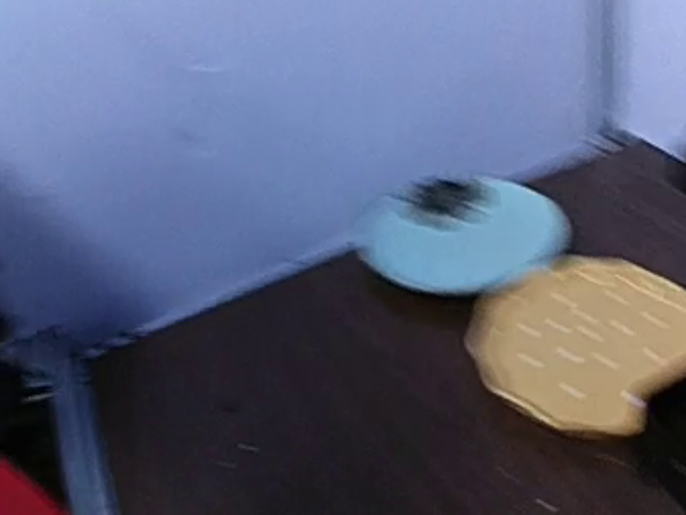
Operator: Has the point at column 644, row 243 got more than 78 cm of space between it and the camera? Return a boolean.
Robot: false
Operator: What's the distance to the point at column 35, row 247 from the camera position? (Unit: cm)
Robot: approximately 67.2 cm
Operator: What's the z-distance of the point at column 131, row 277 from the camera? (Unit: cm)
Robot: approximately 73.5 cm
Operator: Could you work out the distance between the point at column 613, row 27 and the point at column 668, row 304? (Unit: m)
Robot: approximately 0.387 m
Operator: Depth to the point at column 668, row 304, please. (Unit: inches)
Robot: approximately 20.5 in
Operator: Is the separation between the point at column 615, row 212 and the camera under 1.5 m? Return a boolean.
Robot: true
